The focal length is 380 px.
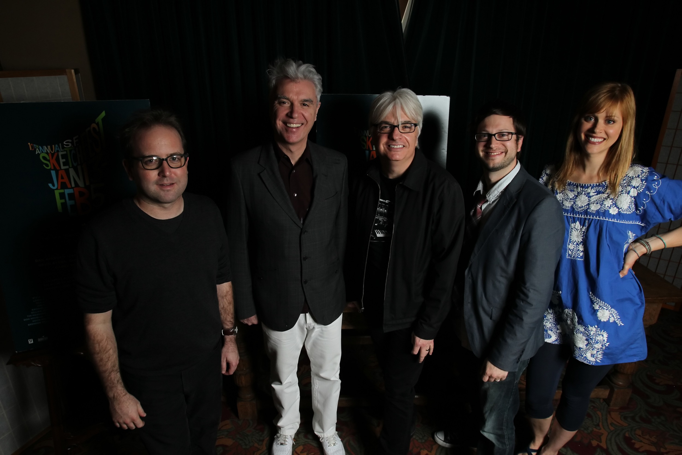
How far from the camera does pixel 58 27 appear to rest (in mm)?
2266

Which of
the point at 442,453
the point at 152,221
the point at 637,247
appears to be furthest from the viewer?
the point at 442,453

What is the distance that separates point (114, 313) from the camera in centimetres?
137

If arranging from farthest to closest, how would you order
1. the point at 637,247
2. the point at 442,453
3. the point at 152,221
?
1. the point at 442,453
2. the point at 637,247
3. the point at 152,221

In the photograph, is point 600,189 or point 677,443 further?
point 677,443

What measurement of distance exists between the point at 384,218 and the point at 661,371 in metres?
2.63

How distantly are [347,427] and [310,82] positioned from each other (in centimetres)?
193

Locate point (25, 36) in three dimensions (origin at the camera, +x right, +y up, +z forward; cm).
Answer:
(-187, 113, 222)

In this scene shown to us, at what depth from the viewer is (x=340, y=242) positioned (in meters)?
1.81

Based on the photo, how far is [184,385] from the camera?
4.94 feet

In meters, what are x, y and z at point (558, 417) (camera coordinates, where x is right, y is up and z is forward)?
(1.07, -0.93, 1.84)

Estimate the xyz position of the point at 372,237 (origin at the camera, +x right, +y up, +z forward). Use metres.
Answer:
(0.15, -0.05, 1.72)

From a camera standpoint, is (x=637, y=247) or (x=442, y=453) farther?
(x=442, y=453)

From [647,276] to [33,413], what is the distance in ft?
12.1

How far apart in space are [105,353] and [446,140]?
2071 millimetres

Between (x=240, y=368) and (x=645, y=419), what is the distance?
2.48 meters

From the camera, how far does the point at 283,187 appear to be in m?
1.62

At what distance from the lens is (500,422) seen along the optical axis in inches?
66.8

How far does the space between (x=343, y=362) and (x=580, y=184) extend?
200 centimetres

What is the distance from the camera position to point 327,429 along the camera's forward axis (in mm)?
2029

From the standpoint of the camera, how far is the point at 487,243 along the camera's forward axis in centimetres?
151

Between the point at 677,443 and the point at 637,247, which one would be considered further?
the point at 677,443

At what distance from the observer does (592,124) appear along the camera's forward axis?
1553 millimetres
